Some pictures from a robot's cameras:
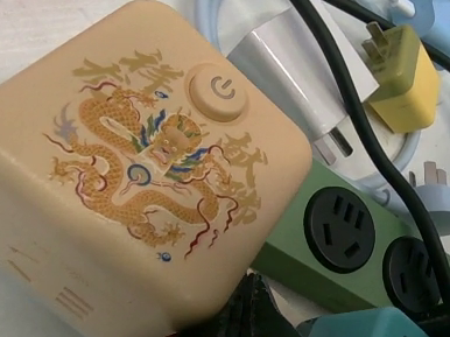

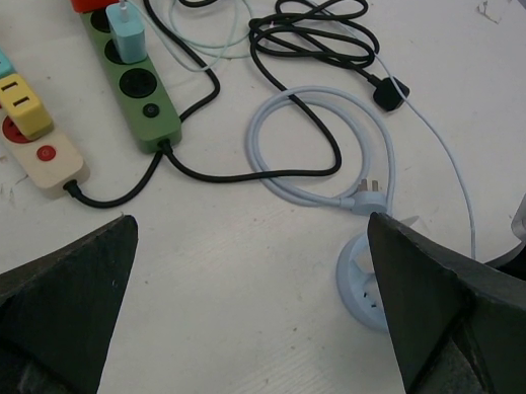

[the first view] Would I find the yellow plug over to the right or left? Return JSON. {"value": "right"}
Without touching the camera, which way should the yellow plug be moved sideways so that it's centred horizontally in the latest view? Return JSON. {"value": "right"}
